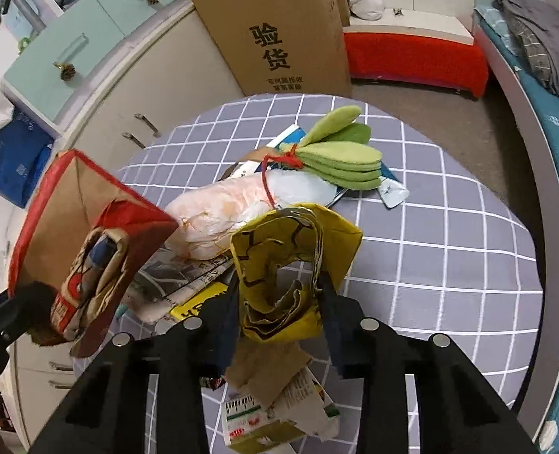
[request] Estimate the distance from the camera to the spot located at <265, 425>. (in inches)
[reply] 4.6 inches
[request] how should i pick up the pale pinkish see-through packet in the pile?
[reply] gently, so it doesn't tear
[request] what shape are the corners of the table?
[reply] the corners of the table are rounded.
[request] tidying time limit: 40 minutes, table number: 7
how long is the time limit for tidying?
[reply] 40 minutes
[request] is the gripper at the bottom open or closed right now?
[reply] it's open, with its two black fingers spread apart.
